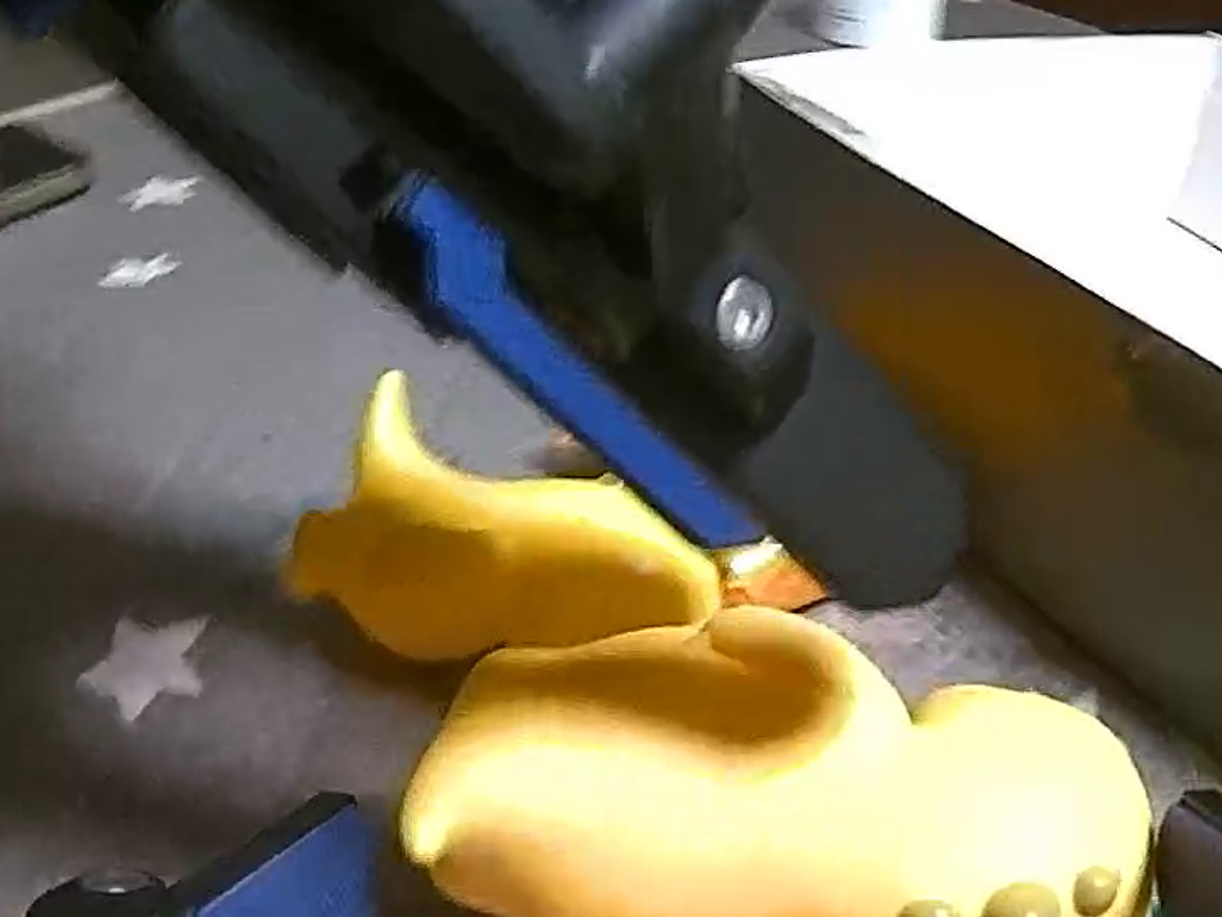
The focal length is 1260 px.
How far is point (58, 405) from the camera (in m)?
0.26
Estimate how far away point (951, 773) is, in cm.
12.8
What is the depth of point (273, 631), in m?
0.21
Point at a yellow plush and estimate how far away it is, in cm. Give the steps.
Position in the image: (724, 817)
Opposite edges: (435, 879), (1131, 761)
Size in pixels = √((1131 − 435)² + (879 − 761)²) = 706 px
Actual size ≈ 7.9 cm
Distance = focal length × actual size ÷ size in pixels = 1260 × 7.9 ÷ 706 = 14.1 cm
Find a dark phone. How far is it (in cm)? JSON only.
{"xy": [36, 175], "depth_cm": 34.3}
